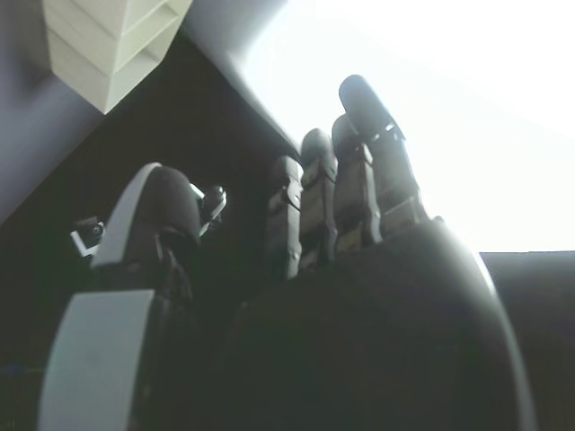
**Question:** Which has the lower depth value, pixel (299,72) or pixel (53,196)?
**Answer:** pixel (299,72)

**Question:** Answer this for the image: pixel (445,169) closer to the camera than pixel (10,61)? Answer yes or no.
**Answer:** no

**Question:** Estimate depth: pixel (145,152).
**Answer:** 764 millimeters

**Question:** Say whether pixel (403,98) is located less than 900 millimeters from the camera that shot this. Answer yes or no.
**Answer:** yes

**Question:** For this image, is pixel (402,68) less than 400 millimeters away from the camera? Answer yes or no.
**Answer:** no

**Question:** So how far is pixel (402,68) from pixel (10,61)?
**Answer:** 495 millimeters

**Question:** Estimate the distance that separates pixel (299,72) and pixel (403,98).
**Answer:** 197 millimeters

